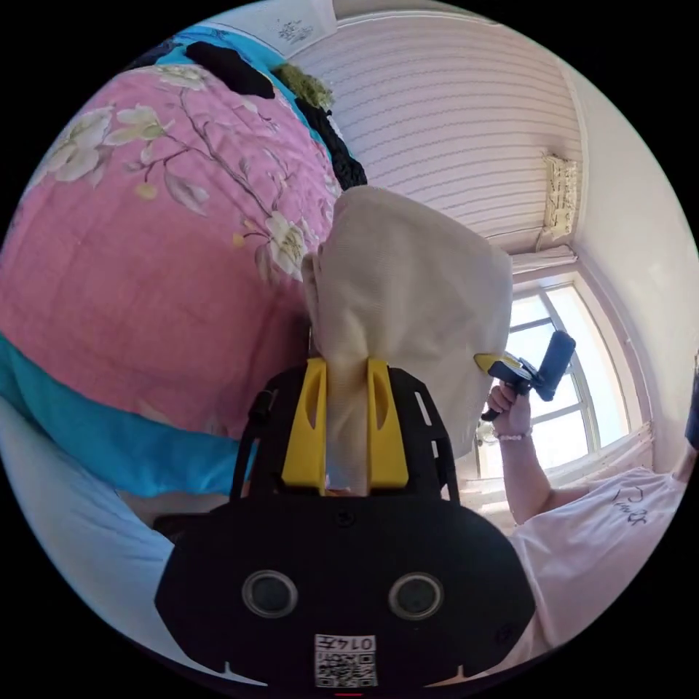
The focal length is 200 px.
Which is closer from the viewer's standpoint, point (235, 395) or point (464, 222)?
point (235, 395)

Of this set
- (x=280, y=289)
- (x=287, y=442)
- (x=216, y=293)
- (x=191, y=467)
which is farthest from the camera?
(x=280, y=289)

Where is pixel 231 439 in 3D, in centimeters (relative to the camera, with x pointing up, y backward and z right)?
(-6.6, -13.9, -9.7)

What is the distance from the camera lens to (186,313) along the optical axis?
0.371 ft

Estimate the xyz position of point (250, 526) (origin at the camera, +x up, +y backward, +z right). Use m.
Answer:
(-0.047, -0.040, -0.028)

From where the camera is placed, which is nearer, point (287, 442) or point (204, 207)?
point (287, 442)

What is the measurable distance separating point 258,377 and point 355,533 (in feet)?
0.51

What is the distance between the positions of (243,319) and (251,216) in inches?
4.66

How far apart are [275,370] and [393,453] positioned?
0.15 meters

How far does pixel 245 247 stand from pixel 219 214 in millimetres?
43

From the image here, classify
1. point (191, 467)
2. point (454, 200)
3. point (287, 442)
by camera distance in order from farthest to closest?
point (454, 200) > point (191, 467) > point (287, 442)

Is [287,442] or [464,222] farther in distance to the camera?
[464,222]

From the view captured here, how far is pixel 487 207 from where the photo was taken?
1496mm

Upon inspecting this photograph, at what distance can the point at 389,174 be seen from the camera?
4.513 feet

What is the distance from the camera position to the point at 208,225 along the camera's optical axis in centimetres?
12.7

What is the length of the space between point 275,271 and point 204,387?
141 mm

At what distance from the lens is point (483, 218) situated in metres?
1.61

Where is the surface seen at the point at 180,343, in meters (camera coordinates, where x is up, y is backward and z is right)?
(0.009, -0.109, -0.116)

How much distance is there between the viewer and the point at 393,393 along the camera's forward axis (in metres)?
0.09

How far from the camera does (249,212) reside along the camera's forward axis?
0.17m

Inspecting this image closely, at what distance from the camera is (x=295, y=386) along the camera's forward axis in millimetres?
95

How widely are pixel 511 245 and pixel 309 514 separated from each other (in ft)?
9.71

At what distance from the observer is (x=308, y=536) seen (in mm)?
40
